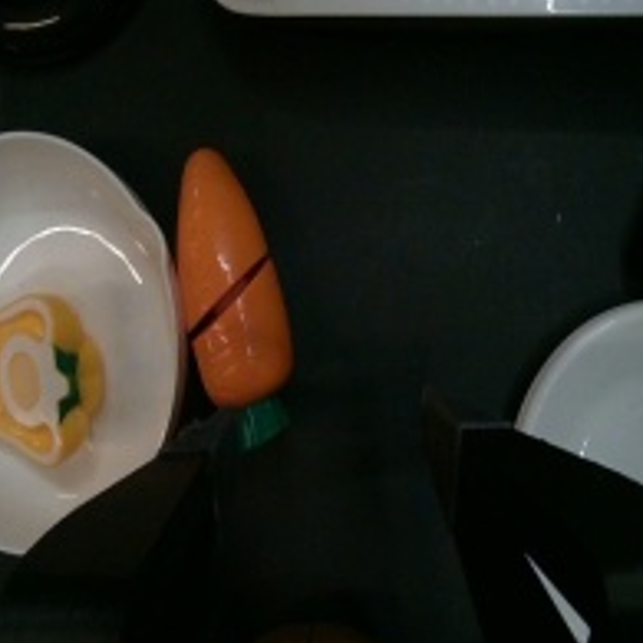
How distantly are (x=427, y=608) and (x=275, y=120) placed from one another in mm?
160

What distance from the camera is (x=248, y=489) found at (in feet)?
0.688

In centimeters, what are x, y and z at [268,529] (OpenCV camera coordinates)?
(-2.2, 6.4, 20.9)

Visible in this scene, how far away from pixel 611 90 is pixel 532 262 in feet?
0.189

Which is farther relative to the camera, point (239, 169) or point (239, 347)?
point (239, 169)

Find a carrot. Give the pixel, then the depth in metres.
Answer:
(232, 278), 0.175 metres

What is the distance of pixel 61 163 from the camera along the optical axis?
0.633ft

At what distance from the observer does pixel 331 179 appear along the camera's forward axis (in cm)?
21.2

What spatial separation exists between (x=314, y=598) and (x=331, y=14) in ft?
0.541

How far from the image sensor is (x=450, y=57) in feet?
0.691

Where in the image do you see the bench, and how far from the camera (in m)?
(479, 206), 0.208 m

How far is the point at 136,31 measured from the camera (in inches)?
8.66

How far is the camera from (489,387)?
8.07 inches

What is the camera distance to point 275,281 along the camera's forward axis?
0.598 feet

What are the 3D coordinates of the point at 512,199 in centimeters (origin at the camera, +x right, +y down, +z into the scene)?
(7.5, -3.6, 20.7)

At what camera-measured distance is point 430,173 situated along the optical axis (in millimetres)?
210

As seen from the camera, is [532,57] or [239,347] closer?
[239,347]

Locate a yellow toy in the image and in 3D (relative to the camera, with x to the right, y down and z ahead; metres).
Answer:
(28, 384), at (-0.110, 0.018, 0.189)

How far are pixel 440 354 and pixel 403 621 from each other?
82 millimetres
